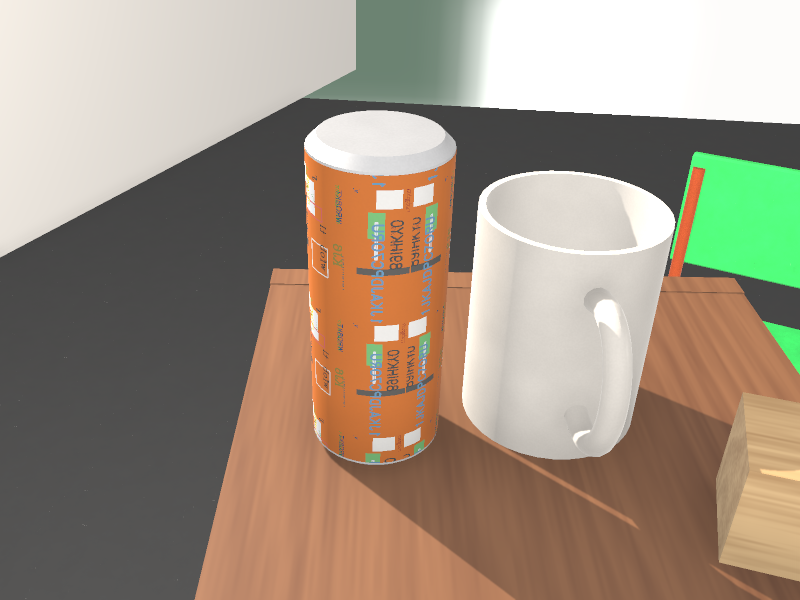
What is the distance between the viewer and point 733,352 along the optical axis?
41.6 centimetres

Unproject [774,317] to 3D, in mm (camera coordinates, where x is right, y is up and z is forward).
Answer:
(1311, -61, 2913)

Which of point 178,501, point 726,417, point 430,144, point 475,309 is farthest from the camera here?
point 178,501

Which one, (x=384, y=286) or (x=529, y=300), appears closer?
(x=384, y=286)

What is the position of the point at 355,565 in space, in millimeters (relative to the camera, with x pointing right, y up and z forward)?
(-16, -94, 296)

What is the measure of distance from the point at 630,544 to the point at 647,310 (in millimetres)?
88

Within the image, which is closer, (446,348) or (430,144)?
(430,144)

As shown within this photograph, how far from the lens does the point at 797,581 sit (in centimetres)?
29.6

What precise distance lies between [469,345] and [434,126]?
4.03 inches

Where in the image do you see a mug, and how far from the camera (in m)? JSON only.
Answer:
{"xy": [556, 307], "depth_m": 0.309}

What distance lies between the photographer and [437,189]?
28.1cm

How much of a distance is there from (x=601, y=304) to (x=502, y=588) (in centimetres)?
10.5

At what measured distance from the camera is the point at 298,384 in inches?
15.13

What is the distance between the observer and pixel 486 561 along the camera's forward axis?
299mm

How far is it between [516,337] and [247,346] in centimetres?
241.4

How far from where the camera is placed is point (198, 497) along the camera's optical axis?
2105 mm

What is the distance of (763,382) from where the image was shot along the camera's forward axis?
15.58 inches

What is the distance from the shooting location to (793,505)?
0.920 ft
